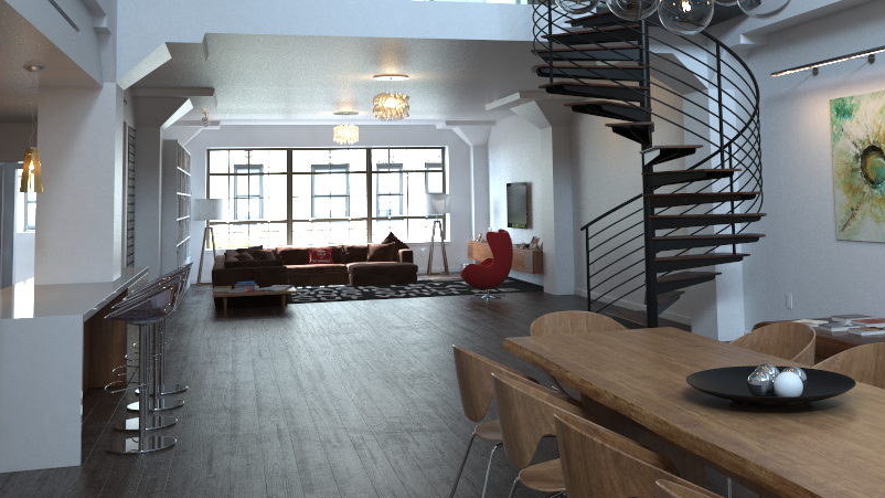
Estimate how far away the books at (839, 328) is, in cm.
728.7
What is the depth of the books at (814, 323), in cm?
757.6
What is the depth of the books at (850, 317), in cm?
773.4
